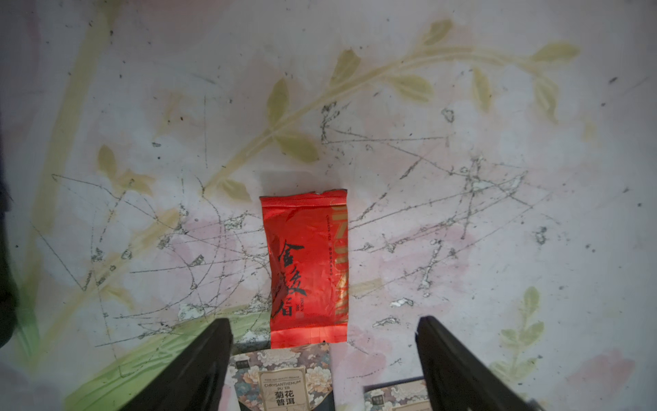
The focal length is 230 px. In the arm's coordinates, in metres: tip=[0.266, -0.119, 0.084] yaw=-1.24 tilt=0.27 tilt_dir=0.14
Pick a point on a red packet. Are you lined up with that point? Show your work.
Red packet: pixel (304, 220)
Spot straight below the gripper: (320, 266)
Offset right in the picture ≈ -0.009 m
Offset up in the picture ≈ 0.027 m
Picture right, in the arm's axes = (cos(yaw), sin(yaw)) = (cos(-1.24), sin(-1.24)) = (0.325, -0.946)
Picture up, in the arm's axes = (-sin(yaw), cos(yaw)) = (0.946, 0.325)
Move = offset right * picture right + offset up * picture up = -0.009 * (0.325, -0.946) + 0.027 * (0.946, 0.325) = (0.023, 0.017) m
Target = tip + move = (0.266, -0.119) + (0.023, 0.017) = (0.289, -0.102) m
Length of the move = sqrt(0.023^2 + 0.017^2) = 0.029 m
Lined up (within 0.02 m)? 0.029 >= 0.02, so no
